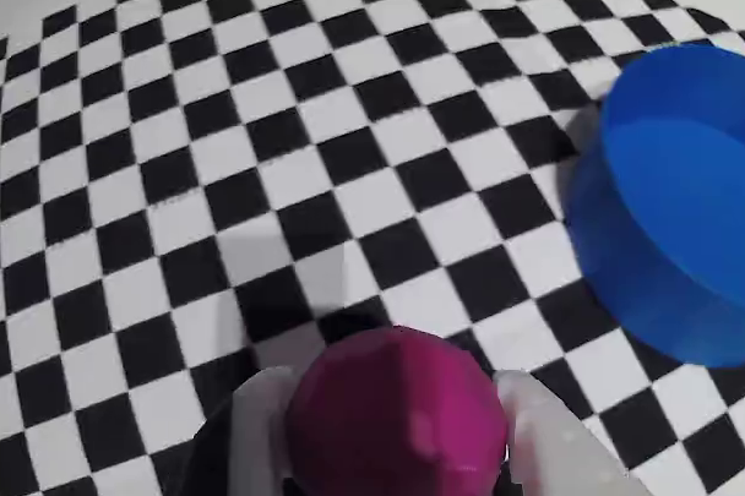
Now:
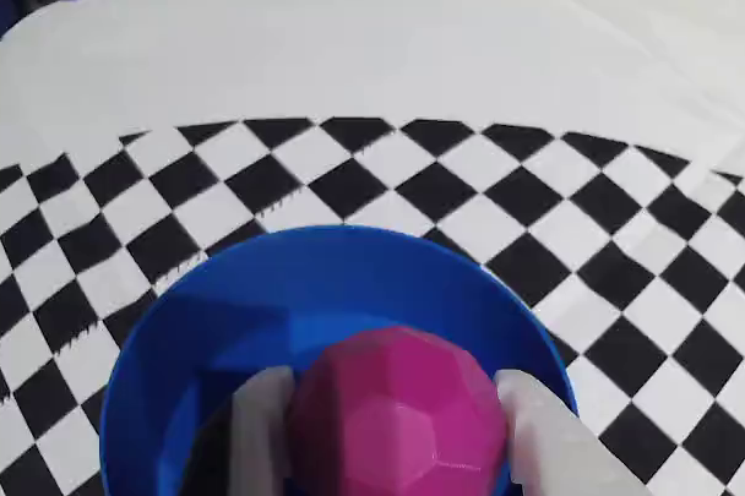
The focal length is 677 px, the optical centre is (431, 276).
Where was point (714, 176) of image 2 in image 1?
out of view
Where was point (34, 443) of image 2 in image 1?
[444, 146]
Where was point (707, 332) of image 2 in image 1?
out of view
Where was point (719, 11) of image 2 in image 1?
out of view
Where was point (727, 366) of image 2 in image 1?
out of view
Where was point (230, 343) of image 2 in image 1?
[637, 117]
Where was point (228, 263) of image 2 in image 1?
[676, 54]
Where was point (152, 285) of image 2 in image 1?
[565, 64]
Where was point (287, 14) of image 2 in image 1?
out of view
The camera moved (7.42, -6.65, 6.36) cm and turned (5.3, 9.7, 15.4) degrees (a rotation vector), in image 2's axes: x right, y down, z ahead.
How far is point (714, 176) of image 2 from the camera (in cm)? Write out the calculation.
Match in image 1: out of view, so can't triangulate
Depth by eye ≈ 23.0 cm
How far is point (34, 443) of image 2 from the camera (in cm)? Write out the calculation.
Match in image 1: (444, 146)
Lens distortion: too large to triangulate
Depth by eye ≈ 15.7 cm
